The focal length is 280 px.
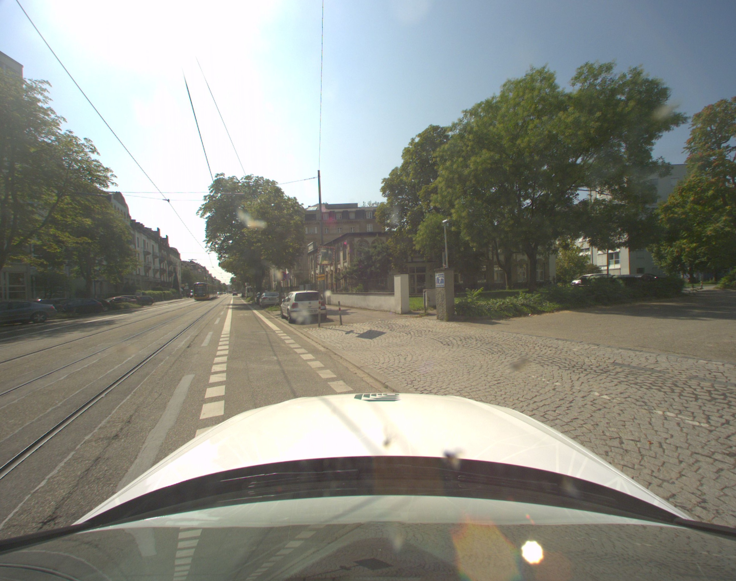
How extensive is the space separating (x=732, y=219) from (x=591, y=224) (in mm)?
17344

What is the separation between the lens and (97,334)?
10.9 m

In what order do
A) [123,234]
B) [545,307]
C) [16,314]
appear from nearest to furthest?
[545,307], [16,314], [123,234]

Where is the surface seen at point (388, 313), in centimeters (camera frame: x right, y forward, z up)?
(76, 1322, -118)

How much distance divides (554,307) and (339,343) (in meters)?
9.54

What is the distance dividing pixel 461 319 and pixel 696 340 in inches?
218

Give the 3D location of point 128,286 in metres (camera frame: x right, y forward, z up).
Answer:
(-40.07, 45.07, 0.38)

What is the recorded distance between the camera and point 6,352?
748 centimetres

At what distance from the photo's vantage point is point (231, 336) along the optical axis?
29.4 ft

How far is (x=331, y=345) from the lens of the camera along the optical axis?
285 inches

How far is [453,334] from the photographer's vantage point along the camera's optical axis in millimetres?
7781

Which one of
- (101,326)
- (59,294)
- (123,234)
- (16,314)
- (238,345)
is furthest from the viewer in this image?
(59,294)

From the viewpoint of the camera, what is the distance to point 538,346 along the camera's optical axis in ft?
19.4

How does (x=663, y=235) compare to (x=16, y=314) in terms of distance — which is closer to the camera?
(x=663, y=235)

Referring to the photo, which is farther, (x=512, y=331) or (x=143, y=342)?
(x=143, y=342)

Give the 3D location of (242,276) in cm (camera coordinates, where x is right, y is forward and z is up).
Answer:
(-2978, 6272, 277)

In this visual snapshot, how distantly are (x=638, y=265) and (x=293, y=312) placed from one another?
61.6m

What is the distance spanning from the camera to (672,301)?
14.2m

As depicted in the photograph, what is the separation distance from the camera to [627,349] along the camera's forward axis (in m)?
5.29

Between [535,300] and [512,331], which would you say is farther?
[535,300]

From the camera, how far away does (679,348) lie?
199 inches

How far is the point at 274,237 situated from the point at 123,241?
20242mm

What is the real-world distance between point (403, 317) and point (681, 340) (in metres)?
7.93
